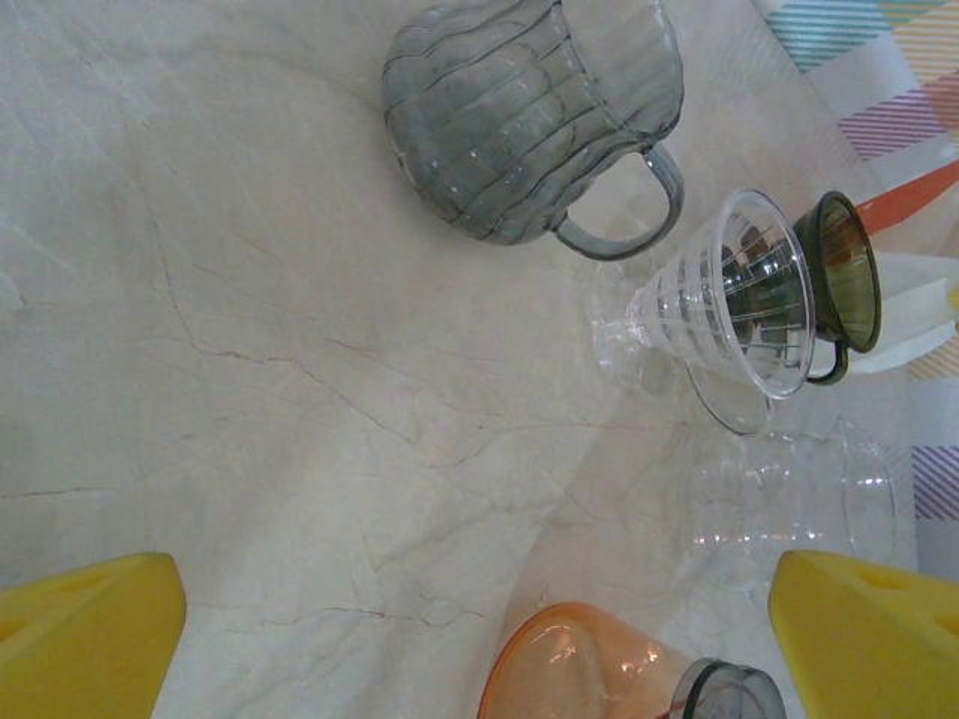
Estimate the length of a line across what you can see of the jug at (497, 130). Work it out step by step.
Physical size ~ 11.2 cm
Edges: (387, 130), (672, 130)
Size in pixels = 672 - 387 = 285 px
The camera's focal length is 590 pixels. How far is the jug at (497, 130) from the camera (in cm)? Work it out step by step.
Depth = focal length * physical size / size in pixels = 590 * 11.2 / 285 = 23.2 cm
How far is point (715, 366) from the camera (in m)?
0.286
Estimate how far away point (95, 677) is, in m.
0.073
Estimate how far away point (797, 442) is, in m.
0.481
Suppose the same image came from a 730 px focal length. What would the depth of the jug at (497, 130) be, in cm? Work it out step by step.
Depth = focal length * physical size / size in pixels = 730 * 11.2 / 285 = 28.7 cm
